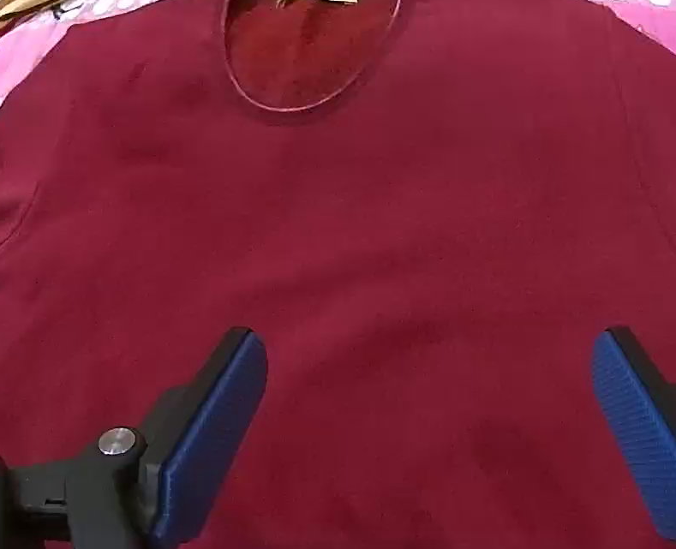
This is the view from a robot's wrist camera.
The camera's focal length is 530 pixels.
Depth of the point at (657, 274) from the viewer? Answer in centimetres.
17.6 cm.
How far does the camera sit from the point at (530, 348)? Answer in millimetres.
184 mm.
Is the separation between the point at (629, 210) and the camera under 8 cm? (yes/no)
No.
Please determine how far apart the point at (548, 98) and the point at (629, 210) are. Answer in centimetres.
6.3 cm.
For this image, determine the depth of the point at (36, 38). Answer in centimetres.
33.5 cm.
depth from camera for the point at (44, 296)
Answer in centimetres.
23.9 cm.
